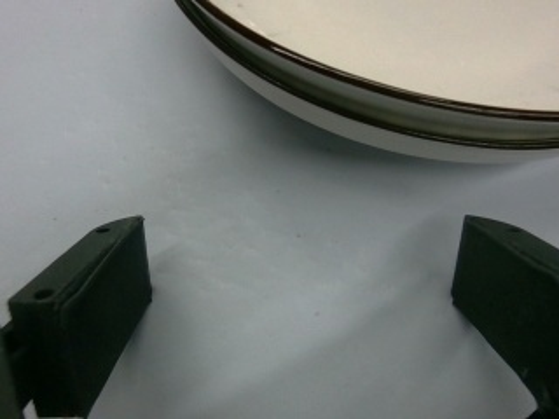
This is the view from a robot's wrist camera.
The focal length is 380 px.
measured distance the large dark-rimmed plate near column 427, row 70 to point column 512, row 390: 9.7 cm.
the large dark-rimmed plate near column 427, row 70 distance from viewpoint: 12.7 cm.
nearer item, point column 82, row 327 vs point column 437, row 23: Point column 82, row 327.
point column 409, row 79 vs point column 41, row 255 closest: Point column 41, row 255.
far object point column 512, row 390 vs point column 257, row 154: Point column 257, row 154.
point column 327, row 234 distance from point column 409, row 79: 6.0 cm.
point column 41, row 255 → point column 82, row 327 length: 5.4 cm.
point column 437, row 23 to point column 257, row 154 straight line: 8.2 cm.
